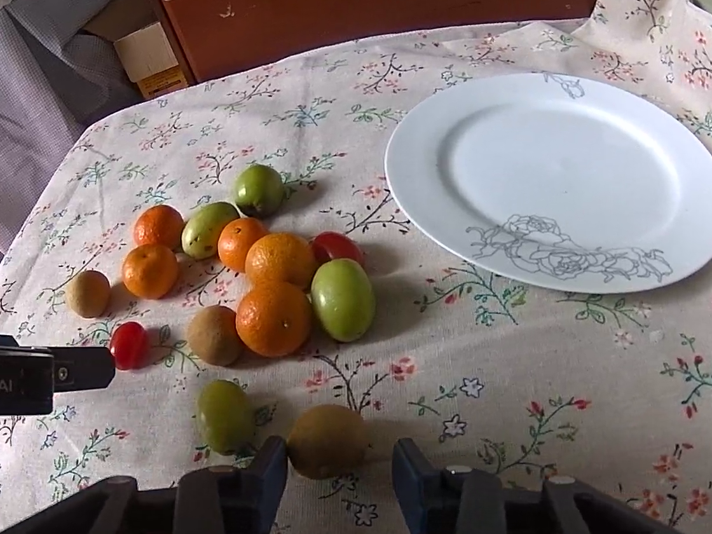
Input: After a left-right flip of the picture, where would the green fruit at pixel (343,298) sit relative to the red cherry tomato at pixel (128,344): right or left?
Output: Left.
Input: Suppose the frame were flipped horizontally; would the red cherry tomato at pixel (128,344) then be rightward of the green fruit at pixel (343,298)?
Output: Yes.
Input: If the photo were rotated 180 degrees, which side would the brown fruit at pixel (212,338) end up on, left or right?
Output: Right.
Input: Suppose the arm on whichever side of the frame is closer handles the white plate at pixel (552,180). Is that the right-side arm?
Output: Yes.
